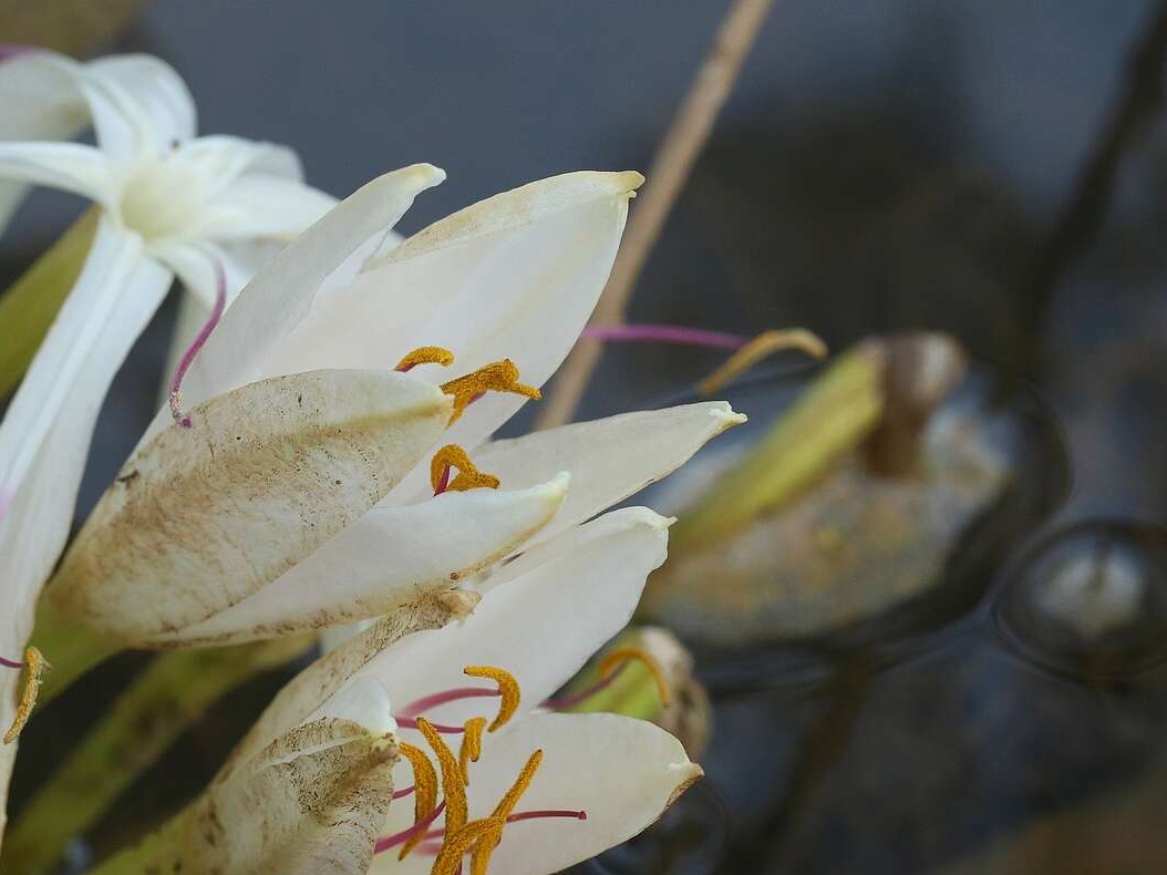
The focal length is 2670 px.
**Question:** Distance of the white petal at (16, 578) from the lens? No need to be exact. Write numbers in words.
**Answer:** Ten inches

**Question:** Distance of the white lily flower at (322, 470) from the lens? No need to be exact. Write numbers in words.
**Answer:** Nine inches

**Question:** Distance of the pink filament at (664, 336) from the lens? No need to be exact. Write numbers in words.
**Answer:** Twelve inches

**Question:** Distance of the spot at pixel (1092, 500) from the lens? No need to be exact. Write numbers in words.
**Answer:** Sixteen inches

**Question:** Distance of the spot at pixel (1014, 686) from the lens? No need to be exact. Write numbers in words.
**Answer:** Fifteen inches

**Question:** Distance of the spot at pixel (864, 683) from the lens? No need to be exact. Write numbers in words.
**Answer:** Fifteen inches

